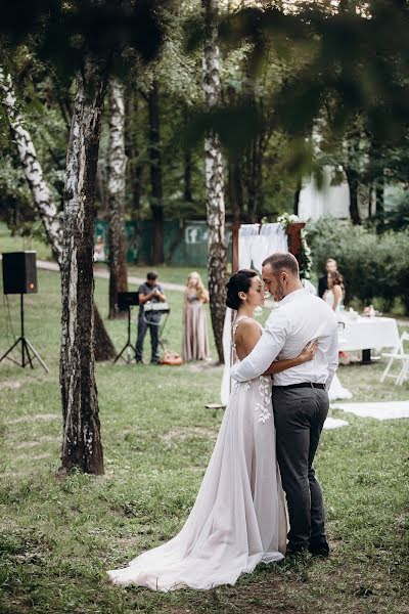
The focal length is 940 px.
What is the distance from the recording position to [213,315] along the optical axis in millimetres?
18250

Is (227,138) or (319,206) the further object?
(319,206)

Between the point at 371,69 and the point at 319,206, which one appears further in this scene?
the point at 319,206

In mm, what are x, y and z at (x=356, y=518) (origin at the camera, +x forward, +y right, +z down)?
(7613, 1233, 1715)

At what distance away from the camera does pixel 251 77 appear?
3.59m

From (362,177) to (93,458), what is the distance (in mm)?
5848

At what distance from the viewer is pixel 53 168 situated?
32.2 metres

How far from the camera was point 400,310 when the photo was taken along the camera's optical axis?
28.1 m

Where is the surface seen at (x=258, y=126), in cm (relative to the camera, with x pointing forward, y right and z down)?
(308, 18, -59)

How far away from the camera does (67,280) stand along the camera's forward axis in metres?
8.89

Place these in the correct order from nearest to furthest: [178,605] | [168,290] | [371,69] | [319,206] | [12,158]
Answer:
[371,69], [319,206], [178,605], [12,158], [168,290]

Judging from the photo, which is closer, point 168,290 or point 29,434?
point 29,434

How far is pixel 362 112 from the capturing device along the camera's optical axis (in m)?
3.06

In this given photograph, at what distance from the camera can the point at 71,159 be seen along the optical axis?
8883 mm

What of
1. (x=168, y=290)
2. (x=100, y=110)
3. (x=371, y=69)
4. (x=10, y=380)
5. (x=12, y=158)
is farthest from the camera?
(x=168, y=290)

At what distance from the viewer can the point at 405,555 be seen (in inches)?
266

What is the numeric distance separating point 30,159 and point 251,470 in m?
12.6

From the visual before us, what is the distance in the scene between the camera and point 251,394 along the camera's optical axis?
21.0 ft

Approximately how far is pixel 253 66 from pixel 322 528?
4079mm

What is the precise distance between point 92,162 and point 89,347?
175 cm

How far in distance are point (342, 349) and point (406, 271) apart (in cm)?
961

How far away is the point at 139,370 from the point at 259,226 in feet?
17.2

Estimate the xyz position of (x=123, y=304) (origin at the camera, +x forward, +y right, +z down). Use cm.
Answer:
(1828, -159, -5)
